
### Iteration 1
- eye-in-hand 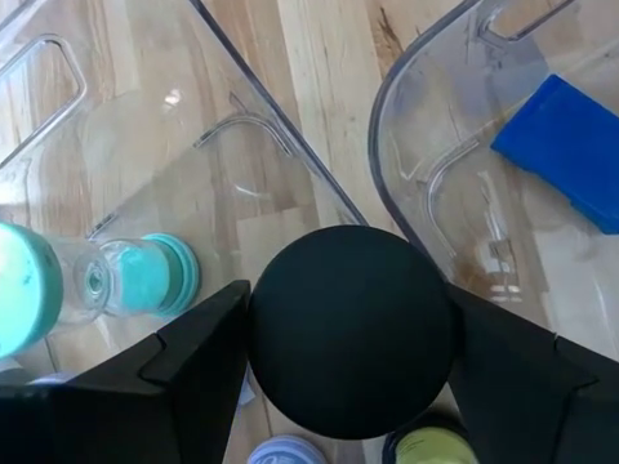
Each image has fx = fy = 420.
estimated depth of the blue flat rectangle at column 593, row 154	6.6 inches
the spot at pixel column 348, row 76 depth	8.5 inches

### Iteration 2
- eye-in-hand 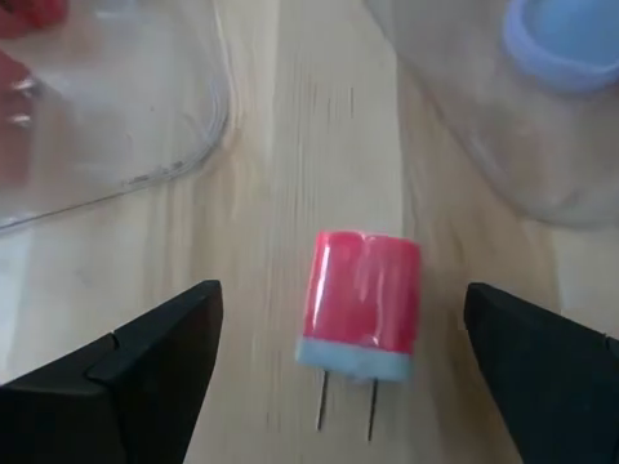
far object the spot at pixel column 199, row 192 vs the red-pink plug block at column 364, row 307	the spot at pixel column 199, row 192

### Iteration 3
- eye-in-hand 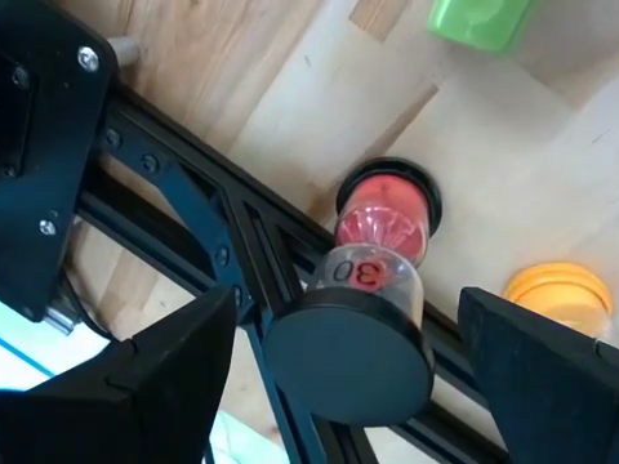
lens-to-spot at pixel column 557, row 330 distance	3.0 inches
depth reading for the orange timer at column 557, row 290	6.9 inches
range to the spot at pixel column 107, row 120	7.3 inches

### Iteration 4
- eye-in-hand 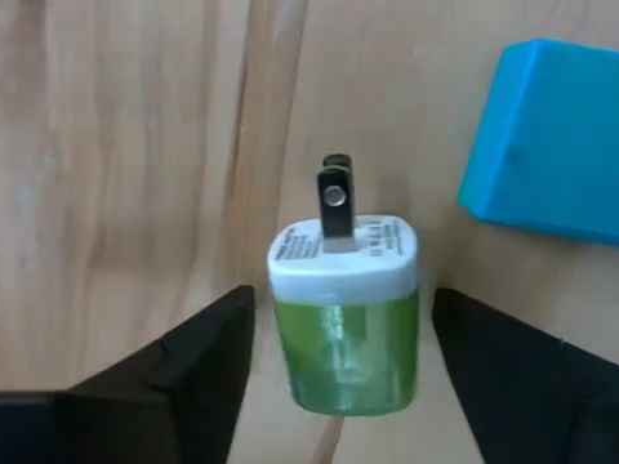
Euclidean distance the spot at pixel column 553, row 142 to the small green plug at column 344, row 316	1.9 inches
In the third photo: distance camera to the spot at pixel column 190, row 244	8.8 inches
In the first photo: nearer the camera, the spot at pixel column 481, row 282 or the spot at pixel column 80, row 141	the spot at pixel column 481, row 282
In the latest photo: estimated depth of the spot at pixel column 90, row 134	3.8 inches
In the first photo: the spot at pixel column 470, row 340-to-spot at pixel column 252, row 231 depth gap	5.4 inches
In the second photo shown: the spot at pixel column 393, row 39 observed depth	5.9 inches
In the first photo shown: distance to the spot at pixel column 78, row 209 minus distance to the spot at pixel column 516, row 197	2.3 inches
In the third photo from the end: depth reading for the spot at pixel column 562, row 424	2.8 inches
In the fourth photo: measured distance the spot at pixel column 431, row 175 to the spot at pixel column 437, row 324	1.4 inches
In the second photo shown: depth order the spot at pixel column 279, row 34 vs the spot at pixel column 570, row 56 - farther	the spot at pixel column 279, row 34
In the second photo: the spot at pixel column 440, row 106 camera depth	5.5 inches
